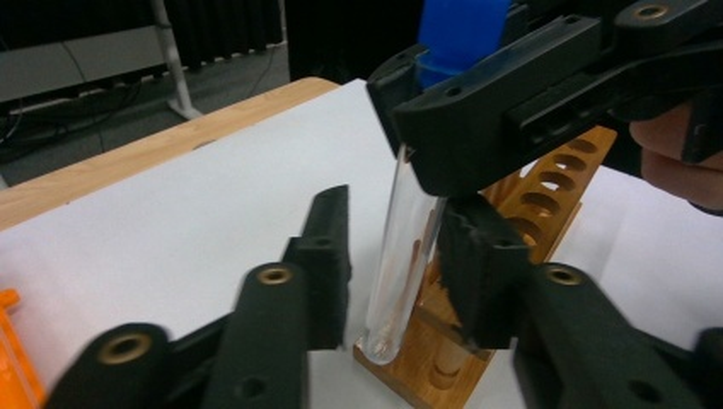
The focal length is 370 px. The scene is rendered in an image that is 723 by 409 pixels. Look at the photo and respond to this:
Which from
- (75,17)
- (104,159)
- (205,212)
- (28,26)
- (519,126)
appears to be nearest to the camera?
(519,126)

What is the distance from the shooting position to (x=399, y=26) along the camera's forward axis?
1.08 m

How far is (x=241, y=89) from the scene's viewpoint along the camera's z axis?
1978 mm

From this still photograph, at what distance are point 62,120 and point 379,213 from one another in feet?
6.31

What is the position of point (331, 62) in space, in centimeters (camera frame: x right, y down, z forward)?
(-11.0, -52.3, 135.1)

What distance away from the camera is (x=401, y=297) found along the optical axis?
12.1 centimetres

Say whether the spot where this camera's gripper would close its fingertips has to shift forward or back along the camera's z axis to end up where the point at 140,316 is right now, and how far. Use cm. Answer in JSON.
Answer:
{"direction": "forward", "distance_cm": 12.8}

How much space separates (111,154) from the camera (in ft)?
1.36

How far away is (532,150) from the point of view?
0.233 feet

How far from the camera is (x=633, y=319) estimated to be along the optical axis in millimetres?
261

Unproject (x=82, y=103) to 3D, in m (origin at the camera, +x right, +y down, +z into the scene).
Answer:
(-1.343, -0.492, 1.766)

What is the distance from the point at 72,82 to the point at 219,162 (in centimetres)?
143.2

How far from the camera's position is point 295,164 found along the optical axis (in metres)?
0.38

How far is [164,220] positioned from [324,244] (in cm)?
28.1

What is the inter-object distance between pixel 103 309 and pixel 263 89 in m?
1.91

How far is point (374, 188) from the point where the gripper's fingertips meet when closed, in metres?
0.25

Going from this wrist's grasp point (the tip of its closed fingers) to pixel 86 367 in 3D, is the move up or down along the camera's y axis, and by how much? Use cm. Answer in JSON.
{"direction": "down", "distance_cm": 1.6}

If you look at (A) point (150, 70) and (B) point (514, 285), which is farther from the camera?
(A) point (150, 70)

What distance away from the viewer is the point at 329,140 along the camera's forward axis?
423mm

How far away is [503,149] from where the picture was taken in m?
0.07

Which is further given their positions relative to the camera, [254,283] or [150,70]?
[150,70]

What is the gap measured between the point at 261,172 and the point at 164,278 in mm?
140

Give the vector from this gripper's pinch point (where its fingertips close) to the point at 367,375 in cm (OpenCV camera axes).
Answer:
(-0.6, 9.4, 10.7)

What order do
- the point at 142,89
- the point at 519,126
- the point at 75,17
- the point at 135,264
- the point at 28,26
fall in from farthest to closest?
the point at 142,89
the point at 75,17
the point at 28,26
the point at 135,264
the point at 519,126

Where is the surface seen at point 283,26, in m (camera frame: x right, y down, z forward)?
(-0.522, -1.199, 2.470)

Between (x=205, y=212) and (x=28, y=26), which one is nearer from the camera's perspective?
(x=205, y=212)

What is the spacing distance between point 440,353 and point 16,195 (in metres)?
0.42
